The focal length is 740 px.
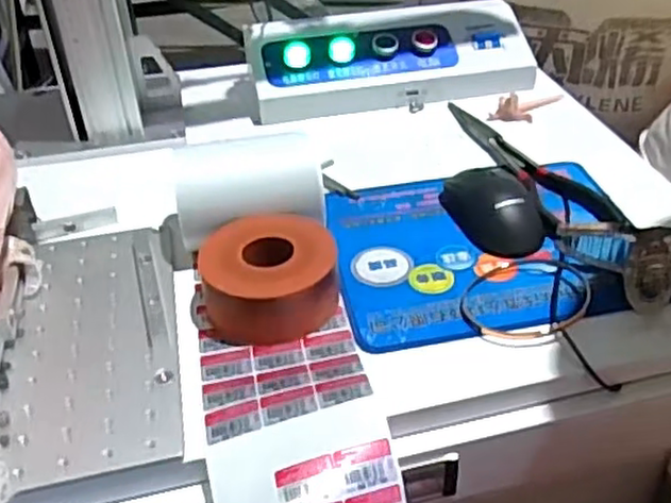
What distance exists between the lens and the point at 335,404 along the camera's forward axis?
0.462 meters

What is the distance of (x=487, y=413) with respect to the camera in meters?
0.482

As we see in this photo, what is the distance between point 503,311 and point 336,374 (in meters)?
0.138

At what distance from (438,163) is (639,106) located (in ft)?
1.771

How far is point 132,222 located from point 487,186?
308 millimetres

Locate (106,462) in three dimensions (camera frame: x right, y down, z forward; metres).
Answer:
(-0.135, 0.125, 0.450)

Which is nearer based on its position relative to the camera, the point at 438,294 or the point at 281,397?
the point at 281,397

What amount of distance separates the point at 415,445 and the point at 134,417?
6.96 inches

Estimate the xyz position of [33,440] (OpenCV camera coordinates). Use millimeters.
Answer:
(-183, 114, 462)

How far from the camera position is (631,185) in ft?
2.223

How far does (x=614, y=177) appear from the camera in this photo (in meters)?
0.692

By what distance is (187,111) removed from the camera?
2.693 ft

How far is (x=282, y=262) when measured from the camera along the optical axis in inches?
20.83

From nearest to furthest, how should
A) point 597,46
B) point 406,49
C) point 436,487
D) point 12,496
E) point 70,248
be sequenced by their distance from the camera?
point 12,496 → point 436,487 → point 70,248 → point 406,49 → point 597,46

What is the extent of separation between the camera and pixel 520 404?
489 mm

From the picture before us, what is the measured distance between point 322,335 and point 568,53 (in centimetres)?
71.7

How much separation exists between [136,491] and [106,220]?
0.281 meters

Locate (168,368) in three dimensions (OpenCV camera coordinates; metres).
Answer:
(-0.111, 0.078, 0.504)

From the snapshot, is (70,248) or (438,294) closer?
(438,294)

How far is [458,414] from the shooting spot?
0.474 metres

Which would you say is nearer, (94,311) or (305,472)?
(305,472)

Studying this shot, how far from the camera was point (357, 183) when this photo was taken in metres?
0.696

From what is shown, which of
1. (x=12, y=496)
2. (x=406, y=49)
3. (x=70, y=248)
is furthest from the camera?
(x=406, y=49)
